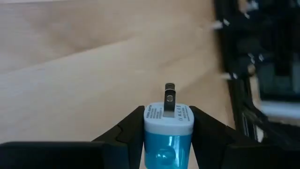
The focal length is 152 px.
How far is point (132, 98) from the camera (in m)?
0.19
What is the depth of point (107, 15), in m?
0.17
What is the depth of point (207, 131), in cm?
7.2
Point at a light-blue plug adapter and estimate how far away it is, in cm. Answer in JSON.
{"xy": [167, 134], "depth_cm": 7.7}
